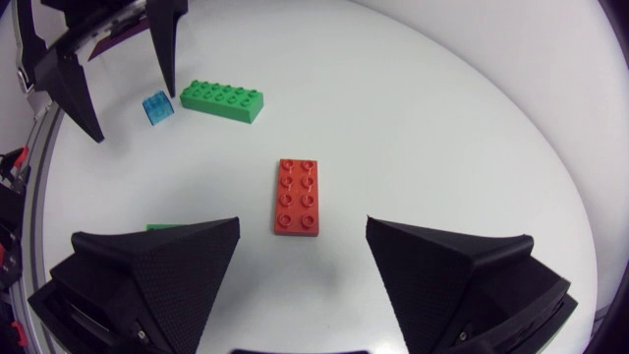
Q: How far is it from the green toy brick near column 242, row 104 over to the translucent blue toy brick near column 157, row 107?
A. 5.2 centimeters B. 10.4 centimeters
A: B. 10.4 centimeters
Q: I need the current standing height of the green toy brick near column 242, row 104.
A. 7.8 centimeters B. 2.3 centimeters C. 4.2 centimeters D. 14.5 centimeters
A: B. 2.3 centimeters
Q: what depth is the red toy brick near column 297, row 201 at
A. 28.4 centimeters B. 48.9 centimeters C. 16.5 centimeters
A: C. 16.5 centimeters
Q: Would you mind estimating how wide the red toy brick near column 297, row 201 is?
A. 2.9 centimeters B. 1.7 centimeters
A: A. 2.9 centimeters
